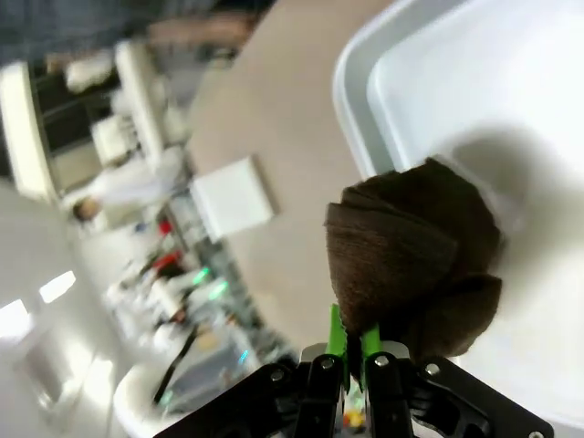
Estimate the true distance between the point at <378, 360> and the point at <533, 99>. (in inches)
Close to 6.4 inches.

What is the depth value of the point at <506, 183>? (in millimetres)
I'd estimate 178 millimetres.

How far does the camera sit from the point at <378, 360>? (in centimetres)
9.8 centimetres, roughly.

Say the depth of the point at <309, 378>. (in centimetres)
I'd estimate 9.5 centimetres.

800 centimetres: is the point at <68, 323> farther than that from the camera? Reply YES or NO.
NO.

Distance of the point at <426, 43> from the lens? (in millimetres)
Somewhere near 184 millimetres.

